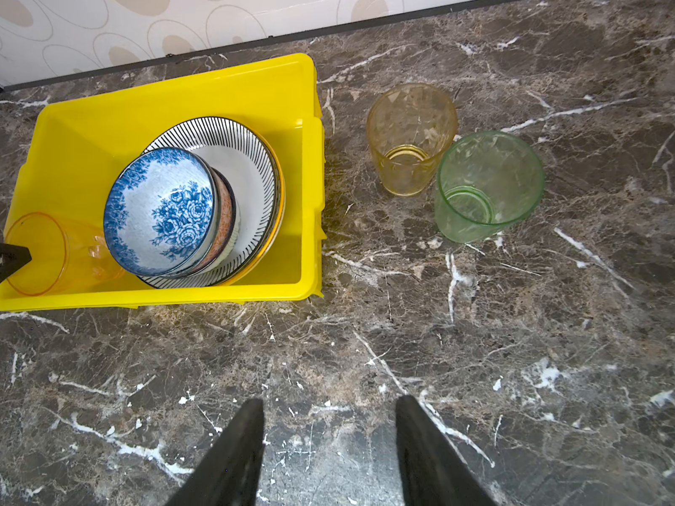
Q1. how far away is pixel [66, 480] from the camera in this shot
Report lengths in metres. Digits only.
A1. 0.341

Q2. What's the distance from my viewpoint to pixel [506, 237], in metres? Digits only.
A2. 0.320

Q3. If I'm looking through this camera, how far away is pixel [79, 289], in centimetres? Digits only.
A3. 31.5

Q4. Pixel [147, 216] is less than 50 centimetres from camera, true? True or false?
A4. True

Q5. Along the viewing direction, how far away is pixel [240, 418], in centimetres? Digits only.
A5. 8.2

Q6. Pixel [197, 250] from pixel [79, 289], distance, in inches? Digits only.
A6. 7.3

